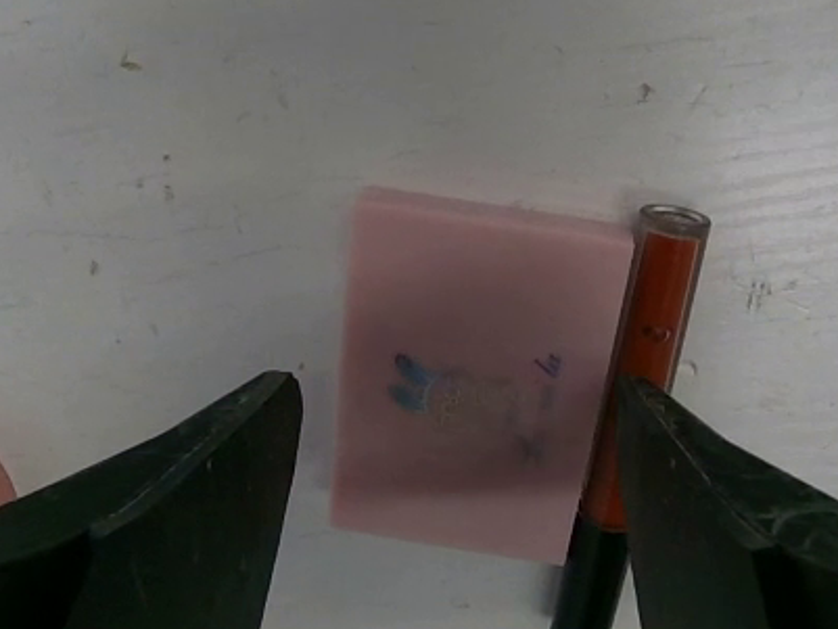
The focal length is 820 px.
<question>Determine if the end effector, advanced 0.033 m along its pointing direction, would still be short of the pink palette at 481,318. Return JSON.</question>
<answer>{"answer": false}</answer>
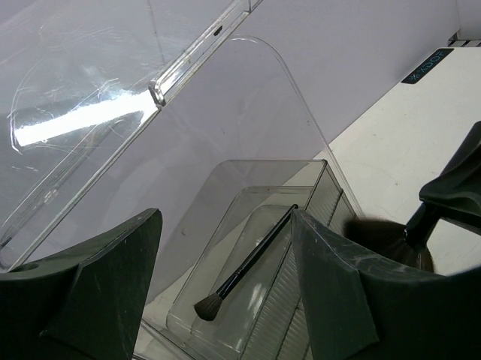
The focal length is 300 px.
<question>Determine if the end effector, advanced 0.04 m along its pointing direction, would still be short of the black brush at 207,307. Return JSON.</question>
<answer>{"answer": false}</answer>
